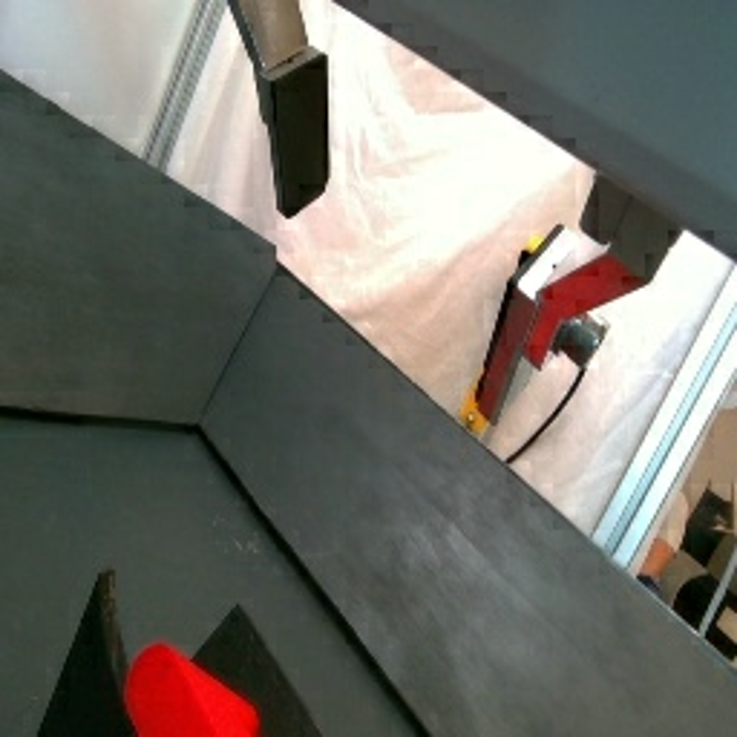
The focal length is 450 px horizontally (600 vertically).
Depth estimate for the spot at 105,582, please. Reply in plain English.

Roughly 18.6 cm from the viewpoint.

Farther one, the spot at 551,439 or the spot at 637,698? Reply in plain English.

The spot at 551,439 is the more distant one.

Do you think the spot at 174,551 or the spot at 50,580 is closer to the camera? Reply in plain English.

The spot at 50,580 is closer to the camera.

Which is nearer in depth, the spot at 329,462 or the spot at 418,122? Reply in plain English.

I'd say the spot at 329,462.

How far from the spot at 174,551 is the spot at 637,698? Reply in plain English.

Straight line: 36.4 cm.

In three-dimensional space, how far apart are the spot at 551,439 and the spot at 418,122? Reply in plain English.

Straight line: 36.1 cm.

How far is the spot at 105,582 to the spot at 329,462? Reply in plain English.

Close to 28.0 cm.

